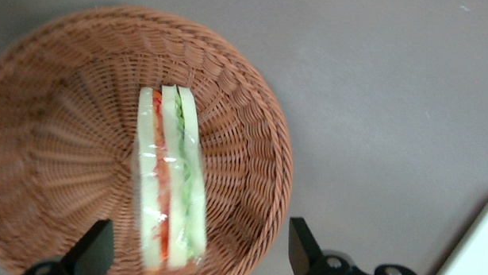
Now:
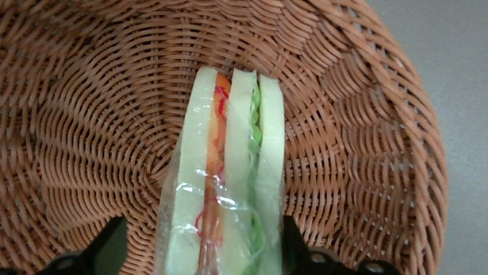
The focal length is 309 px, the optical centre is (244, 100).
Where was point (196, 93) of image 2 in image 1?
[141, 104]
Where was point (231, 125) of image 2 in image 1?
[165, 118]
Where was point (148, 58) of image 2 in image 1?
[106, 87]
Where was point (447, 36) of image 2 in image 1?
[289, 45]
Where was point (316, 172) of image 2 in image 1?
[225, 139]
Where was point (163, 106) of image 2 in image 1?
[121, 115]
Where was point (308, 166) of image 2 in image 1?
[219, 137]
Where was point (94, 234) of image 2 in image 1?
[88, 211]
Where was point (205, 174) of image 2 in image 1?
[155, 147]
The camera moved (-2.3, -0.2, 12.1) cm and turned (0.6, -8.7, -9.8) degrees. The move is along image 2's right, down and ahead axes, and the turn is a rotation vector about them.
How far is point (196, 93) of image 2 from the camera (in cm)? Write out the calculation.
In image 1: (141, 104)
Lens distortion: small
Corrected for the turn = (141, 104) rotated by (-0.6, 8.7, 9.8) degrees = (191, 94)
Parallax in x = 191 - 196 = -5 px, too small to triangulate
Depth ≈ 15.9 cm
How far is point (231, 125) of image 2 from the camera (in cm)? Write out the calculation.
In image 1: (165, 118)
Lens distortion: small
Corrected for the turn = (165, 118) rotated by (-0.6, 8.7, 9.8) degrees = (211, 111)
Parallax in x = 211 - 231 = -20 px
Pixels from centre = 211 - 244 = -33 px
Depth = (focal length * move right - pixels from centre * move ahead) / parallax = (309 * (-2.3) - (-33) * 12.1) / (-20) = (-710.7 - (-399.3)) / (-20) = -311.4 / (-20) = 15.6 cm
